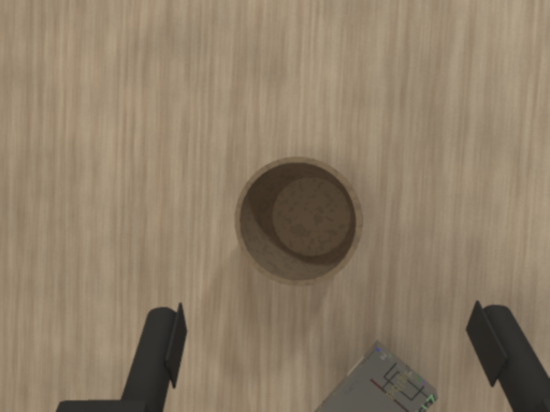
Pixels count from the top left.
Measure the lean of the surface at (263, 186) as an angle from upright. 7°.
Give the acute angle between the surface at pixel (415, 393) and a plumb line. 90°.
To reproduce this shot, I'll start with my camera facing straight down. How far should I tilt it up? 15°.
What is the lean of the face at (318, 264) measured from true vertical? 11°.
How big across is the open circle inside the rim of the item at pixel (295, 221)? 4.5 cm.
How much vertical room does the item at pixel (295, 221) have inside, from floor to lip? 3.2 cm.
